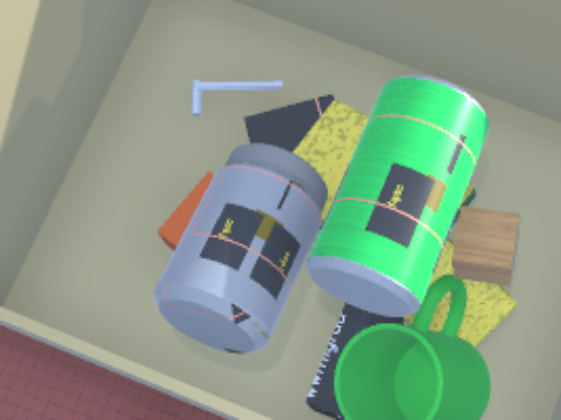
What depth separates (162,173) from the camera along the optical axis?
27.35 inches

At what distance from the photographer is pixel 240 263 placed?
503mm

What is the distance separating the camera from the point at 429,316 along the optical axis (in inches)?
20.83

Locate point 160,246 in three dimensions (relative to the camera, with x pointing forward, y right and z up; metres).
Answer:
(0.680, -0.087, -0.027)

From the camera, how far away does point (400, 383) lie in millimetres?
602

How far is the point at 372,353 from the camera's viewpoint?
22.29 inches

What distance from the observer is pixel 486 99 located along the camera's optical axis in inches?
27.57

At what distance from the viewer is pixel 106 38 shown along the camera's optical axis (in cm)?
67.4

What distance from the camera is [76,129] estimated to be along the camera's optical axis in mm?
683

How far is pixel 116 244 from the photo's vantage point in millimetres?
681
